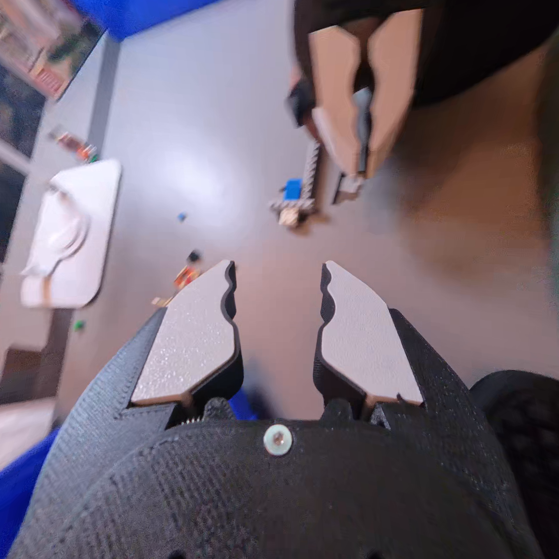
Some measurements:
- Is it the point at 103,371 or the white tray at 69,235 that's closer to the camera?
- In the comparison between the point at 103,371 and the white tray at 69,235, the closer to the camera is the point at 103,371.
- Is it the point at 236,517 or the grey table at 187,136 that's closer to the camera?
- In the comparison between the point at 236,517 and the grey table at 187,136, the closer to the camera is the point at 236,517.
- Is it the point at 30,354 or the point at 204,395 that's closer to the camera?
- In the comparison between the point at 30,354 and the point at 204,395, the closer to the camera is the point at 204,395.
